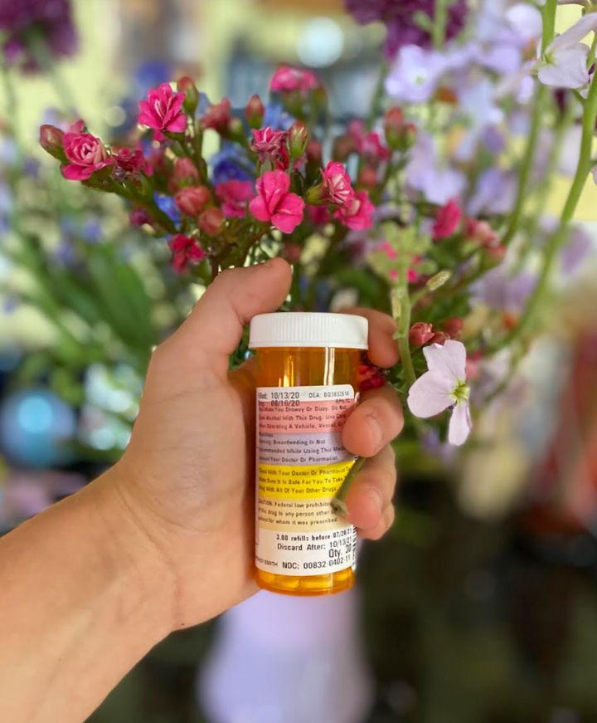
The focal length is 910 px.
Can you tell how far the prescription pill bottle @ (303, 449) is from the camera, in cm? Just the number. 25.3
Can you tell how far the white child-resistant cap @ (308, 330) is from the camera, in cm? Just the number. 25.0
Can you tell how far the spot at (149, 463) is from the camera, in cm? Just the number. 27.3
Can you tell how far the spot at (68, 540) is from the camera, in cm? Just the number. 27.4
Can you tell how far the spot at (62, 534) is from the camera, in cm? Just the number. 27.3
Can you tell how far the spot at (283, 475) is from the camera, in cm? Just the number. 25.5
